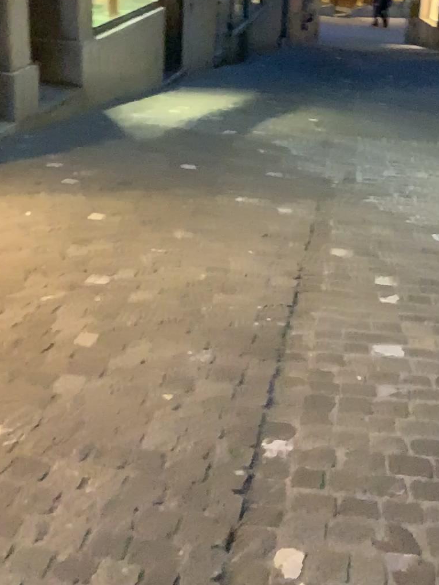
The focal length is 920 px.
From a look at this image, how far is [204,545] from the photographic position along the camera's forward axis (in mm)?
2166

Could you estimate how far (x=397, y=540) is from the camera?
7.24 feet

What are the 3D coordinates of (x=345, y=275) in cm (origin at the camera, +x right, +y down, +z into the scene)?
(54, -8, 395)

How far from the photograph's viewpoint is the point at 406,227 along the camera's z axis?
4664mm

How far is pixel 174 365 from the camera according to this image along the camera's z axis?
9.84 ft

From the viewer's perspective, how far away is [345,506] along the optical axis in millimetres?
2336

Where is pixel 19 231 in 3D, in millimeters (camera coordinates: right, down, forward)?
(-898, -272, 4121)

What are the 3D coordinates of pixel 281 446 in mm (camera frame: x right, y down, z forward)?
(172, 422, 2594)

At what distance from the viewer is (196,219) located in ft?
14.9

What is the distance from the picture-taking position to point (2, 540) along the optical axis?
2101 mm

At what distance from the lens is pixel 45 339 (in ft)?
10.2

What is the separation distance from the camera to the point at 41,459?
7.93ft
